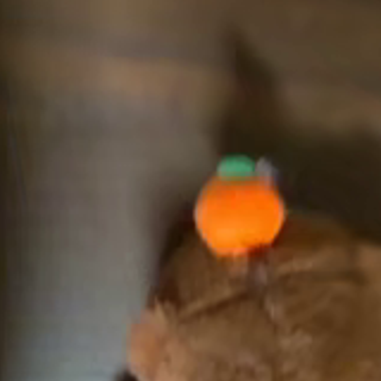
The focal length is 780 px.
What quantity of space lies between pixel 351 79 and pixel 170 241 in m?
0.074

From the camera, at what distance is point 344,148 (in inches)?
9.48

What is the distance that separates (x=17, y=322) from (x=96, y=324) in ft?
0.077

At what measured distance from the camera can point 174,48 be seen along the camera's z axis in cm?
23.0

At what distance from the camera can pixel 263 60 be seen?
9.22 inches

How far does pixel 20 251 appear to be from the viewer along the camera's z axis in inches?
8.99

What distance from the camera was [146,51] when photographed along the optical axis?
0.228 m

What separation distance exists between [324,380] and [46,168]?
103 mm

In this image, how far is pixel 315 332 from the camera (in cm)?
17.8

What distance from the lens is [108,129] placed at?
0.229 metres

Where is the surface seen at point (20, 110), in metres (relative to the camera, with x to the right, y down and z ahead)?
(-0.050, -0.023, 0.224)

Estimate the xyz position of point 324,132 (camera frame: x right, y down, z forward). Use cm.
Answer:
(4.1, -1.8, 23.9)

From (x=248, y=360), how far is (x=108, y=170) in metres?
0.079

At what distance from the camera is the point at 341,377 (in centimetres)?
17.4

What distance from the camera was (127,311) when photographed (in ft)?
0.771

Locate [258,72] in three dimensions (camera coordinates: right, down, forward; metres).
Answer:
(0.020, -0.036, 0.234)
